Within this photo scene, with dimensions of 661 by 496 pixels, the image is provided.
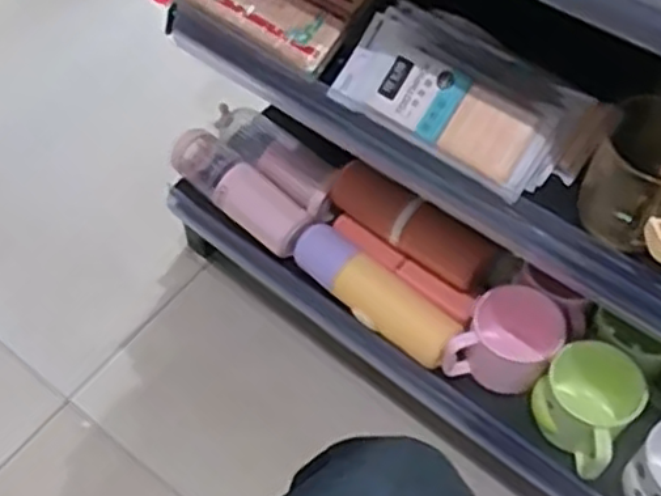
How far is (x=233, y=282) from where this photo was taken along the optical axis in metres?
1.193

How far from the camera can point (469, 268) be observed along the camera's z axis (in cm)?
94.2

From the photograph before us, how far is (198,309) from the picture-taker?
3.842 ft

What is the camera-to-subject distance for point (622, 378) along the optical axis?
2.849ft

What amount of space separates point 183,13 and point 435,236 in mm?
366

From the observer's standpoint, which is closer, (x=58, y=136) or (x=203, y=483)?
(x=203, y=483)

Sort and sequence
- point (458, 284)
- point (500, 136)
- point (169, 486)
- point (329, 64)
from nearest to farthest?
point (500, 136), point (329, 64), point (458, 284), point (169, 486)

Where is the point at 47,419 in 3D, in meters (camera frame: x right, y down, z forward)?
(-0.379, 0.230, 1.083)

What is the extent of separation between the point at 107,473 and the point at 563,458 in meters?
0.582

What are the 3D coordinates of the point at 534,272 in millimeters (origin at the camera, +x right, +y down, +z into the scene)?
(220, 27, 919)

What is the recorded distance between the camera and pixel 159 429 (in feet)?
3.642

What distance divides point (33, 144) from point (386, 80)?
891 millimetres

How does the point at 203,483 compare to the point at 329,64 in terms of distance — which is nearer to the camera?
the point at 329,64

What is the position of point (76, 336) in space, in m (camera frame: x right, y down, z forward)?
(-0.456, 0.160, 1.458)

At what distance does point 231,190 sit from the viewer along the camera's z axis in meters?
1.017

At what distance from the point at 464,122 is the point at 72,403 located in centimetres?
66.8

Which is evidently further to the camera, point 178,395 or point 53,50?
point 53,50

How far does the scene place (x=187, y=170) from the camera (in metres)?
1.079

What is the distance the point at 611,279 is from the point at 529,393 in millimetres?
145

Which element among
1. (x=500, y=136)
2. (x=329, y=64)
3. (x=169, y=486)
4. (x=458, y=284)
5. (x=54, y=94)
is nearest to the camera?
(x=500, y=136)

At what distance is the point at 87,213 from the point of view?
1.468 m

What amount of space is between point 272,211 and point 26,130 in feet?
2.148

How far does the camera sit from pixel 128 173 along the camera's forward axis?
1.456 m
